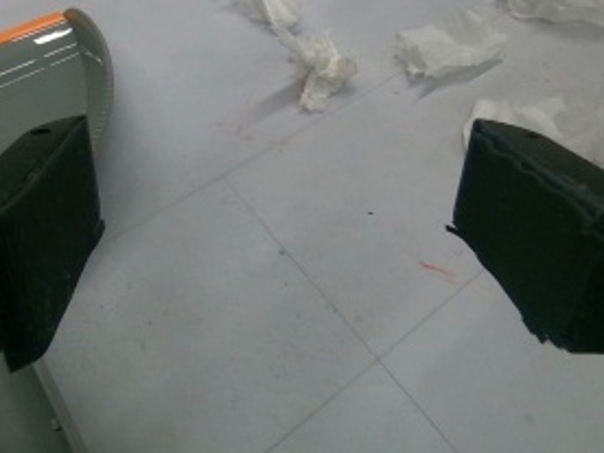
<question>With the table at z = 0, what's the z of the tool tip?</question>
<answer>The tips are 7.6 centimetres up.</answer>
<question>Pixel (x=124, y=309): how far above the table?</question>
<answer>It's 0.0 centimetres up.</answer>
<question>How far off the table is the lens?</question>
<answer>It's 16.3 centimetres up.</answer>
